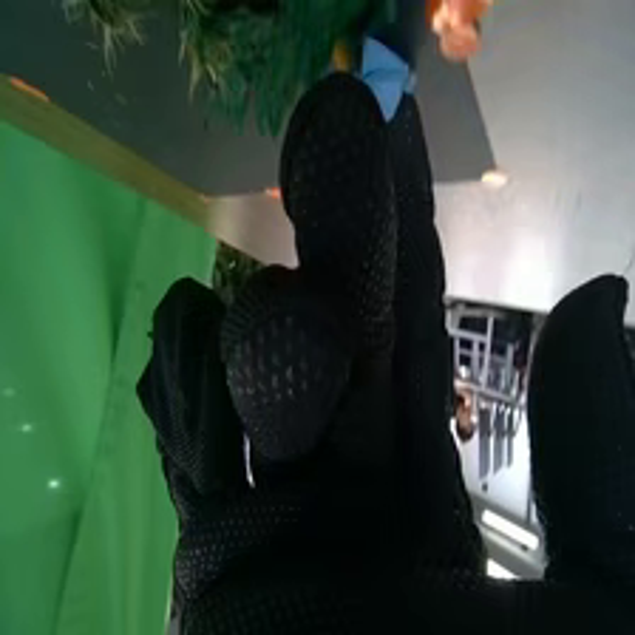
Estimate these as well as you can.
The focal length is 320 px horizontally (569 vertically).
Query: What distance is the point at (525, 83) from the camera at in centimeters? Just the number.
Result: 13.3
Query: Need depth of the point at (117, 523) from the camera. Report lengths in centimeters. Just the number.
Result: 110.5
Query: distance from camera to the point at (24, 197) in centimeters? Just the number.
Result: 93.8
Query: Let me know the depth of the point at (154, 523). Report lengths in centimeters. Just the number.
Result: 119.0
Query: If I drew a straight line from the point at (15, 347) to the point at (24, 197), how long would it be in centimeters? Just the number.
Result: 25.4
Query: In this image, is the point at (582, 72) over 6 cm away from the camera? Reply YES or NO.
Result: YES
